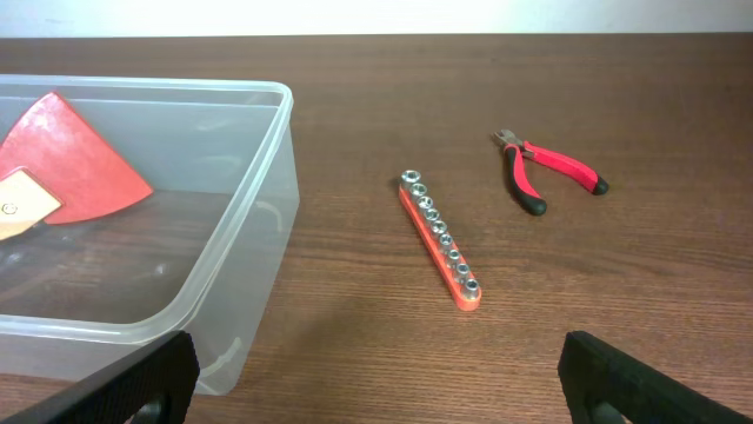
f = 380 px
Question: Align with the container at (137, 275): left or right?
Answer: left

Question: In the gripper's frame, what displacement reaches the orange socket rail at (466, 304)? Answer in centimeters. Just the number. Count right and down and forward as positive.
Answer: (5.8, 8.4, 12.5)

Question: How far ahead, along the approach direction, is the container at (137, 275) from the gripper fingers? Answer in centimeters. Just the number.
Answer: 15.9

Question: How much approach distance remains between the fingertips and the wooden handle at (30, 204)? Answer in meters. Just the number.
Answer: 0.176

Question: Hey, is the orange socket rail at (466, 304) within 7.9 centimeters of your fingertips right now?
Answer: No

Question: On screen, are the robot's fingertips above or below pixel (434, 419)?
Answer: Above

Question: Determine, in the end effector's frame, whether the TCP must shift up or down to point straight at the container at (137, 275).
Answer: down

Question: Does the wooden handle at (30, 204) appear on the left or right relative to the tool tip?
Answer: left

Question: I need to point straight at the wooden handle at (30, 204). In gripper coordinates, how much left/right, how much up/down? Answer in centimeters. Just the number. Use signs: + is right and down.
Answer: (-24.9, 3.8)

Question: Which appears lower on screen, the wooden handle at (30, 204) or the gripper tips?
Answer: The gripper tips

